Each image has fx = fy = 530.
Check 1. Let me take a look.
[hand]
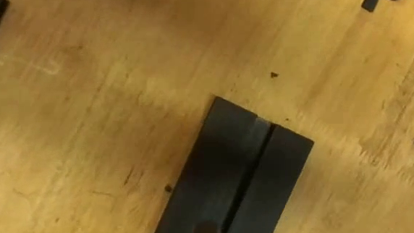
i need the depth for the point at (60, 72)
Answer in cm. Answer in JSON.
{"answer_cm": 31.2}

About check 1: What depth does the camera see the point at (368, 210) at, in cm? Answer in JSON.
{"answer_cm": 32.9}

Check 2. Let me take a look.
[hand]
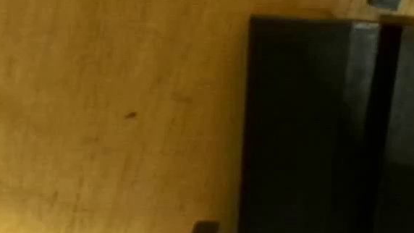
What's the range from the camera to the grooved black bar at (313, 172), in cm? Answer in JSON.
{"answer_cm": 14.2}

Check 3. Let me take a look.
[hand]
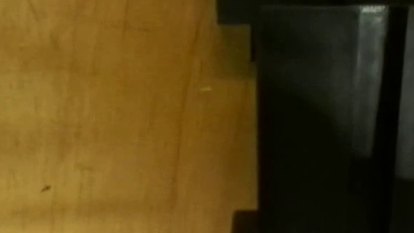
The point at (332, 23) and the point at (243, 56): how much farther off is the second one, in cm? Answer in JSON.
{"answer_cm": 5.1}

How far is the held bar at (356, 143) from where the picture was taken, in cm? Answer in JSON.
{"answer_cm": 13.7}

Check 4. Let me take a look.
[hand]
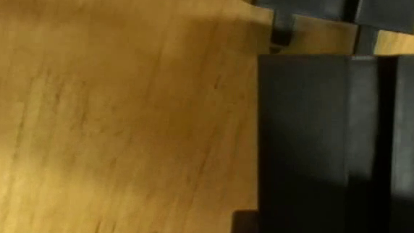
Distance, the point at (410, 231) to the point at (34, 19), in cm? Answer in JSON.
{"answer_cm": 15.1}

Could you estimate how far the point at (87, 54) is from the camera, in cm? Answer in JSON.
{"answer_cm": 21.0}

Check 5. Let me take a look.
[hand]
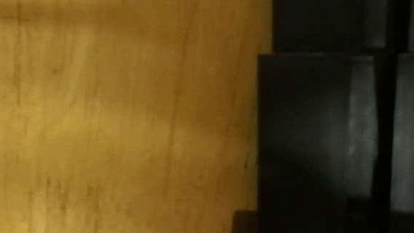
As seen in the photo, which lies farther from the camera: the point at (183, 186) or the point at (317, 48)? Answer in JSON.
{"answer": "point at (183, 186)"}

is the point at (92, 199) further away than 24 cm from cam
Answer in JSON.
{"answer": false}

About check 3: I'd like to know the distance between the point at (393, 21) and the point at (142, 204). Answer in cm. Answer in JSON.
{"answer_cm": 10.7}

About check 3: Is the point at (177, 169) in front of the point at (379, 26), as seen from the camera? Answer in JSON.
{"answer": false}

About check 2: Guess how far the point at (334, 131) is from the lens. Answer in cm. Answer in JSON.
{"answer_cm": 13.8}

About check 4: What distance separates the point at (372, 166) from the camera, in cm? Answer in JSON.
{"answer_cm": 14.6}

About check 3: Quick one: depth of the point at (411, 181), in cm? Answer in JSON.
{"answer_cm": 13.3}

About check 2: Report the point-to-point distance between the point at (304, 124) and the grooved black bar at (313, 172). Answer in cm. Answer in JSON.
{"answer_cm": 1.4}

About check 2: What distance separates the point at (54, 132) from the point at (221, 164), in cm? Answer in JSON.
{"answer_cm": 4.9}

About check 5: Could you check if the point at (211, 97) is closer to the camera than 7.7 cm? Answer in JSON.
{"answer": false}

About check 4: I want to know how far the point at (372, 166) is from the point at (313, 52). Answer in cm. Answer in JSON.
{"answer_cm": 8.1}

